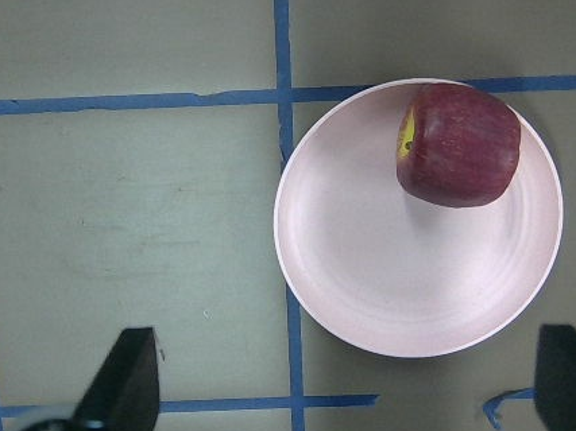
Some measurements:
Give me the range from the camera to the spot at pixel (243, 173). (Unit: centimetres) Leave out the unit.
45.3
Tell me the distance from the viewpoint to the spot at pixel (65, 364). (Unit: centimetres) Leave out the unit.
49.5
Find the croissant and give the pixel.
not visible
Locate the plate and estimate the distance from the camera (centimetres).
(397, 284), 46.7 cm
